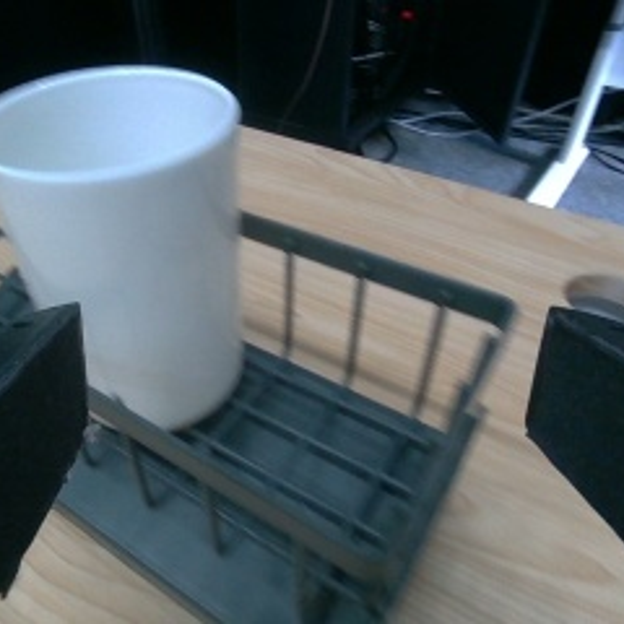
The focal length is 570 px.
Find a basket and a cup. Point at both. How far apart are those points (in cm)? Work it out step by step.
Basket: pixel (269, 508), depth ≈ 11.9 cm
Cup: pixel (100, 149), depth ≈ 18.6 cm
Difference in the image plane ≈ 10.9 cm
Depth difference = 18.6 - 11.9 = 6.7 cm
Total distance = sqrt(difference in the image plane^2 + depth difference^2) = sqrt(10.9^2 + 6.7^2) = 12.8 cm
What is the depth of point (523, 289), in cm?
32.3
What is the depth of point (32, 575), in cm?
20.9
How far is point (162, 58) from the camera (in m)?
1.434
